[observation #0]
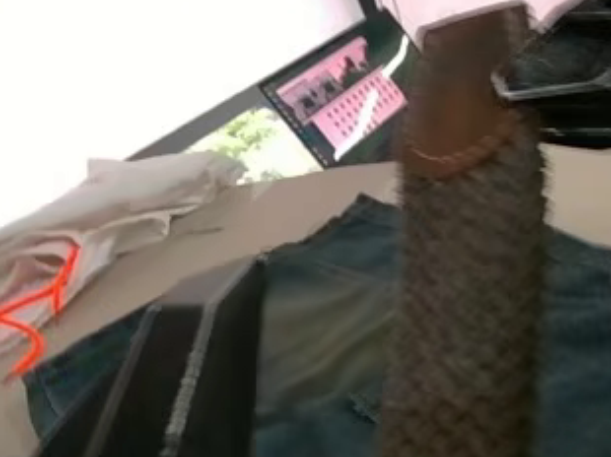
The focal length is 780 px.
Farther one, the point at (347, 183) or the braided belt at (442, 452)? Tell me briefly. My answer is the point at (347, 183).
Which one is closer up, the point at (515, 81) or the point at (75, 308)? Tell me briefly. The point at (515, 81) is closest.
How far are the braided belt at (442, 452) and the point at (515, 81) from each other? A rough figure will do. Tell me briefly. Just about 7 cm.
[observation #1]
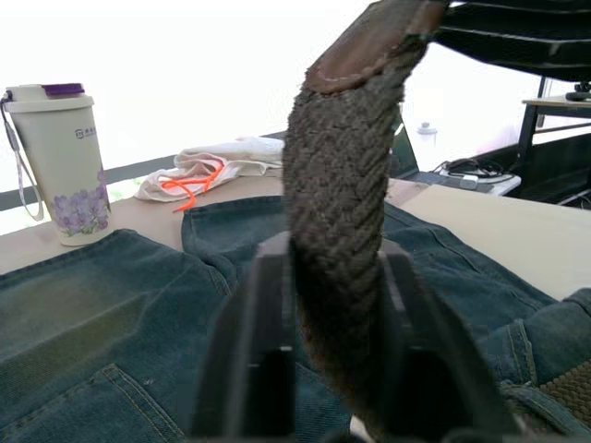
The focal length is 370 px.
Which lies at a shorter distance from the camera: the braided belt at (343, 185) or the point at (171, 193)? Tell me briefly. The braided belt at (343, 185) is the nearer one.
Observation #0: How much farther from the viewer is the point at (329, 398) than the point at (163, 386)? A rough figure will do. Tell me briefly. I'd say 30 cm.
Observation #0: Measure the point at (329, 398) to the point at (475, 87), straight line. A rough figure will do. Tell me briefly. Around 25 cm, point to point.
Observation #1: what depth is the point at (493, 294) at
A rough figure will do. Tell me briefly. The camera is 31 cm from the point at (493, 294).
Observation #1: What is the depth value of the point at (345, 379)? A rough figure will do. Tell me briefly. 8 cm or so.
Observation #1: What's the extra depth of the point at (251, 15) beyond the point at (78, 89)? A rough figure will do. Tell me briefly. Roughly 53 cm.
